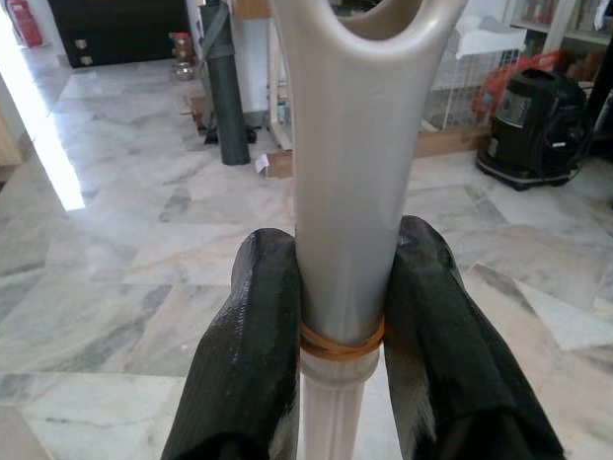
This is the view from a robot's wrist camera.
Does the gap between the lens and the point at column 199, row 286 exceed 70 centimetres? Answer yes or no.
Yes.
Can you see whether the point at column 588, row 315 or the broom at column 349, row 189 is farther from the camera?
point at column 588, row 315
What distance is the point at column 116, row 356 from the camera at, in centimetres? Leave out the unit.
101.3
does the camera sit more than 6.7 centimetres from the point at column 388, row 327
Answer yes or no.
Yes.
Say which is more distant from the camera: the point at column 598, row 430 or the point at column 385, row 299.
point at column 598, row 430
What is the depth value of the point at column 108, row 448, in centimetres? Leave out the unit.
83.9
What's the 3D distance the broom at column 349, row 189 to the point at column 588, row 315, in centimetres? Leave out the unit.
130.5
